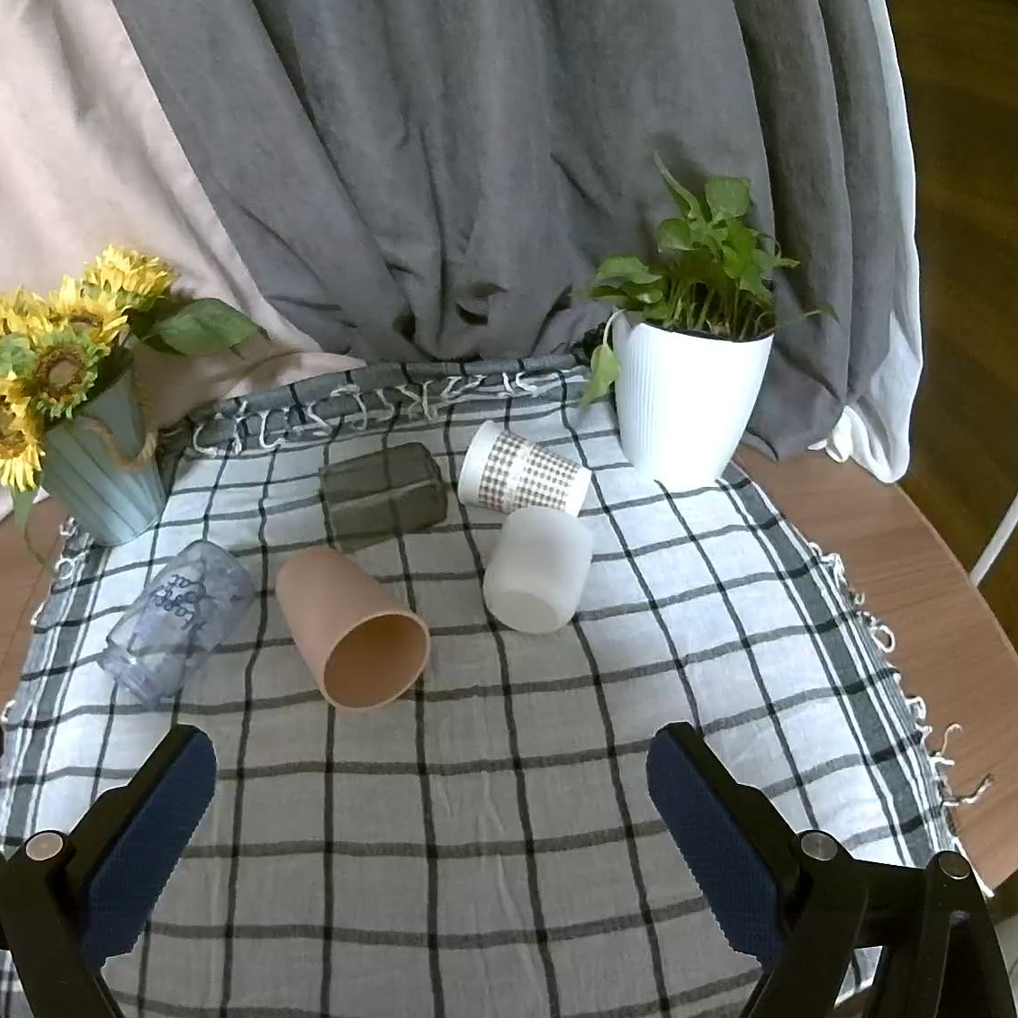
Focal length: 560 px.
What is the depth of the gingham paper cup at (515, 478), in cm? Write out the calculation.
Physical size ≈ 9.7 cm
Endpoints: (464, 457), (581, 506)
Size in the image = √((581 − 464)² + (506 − 457)²) = 127 px
Distance = focal length × physical size ÷ size in the image = 560 × 9.7 ÷ 127 = 42.8 cm
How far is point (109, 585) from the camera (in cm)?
46.5
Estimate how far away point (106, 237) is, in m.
0.398
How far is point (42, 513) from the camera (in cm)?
58.6
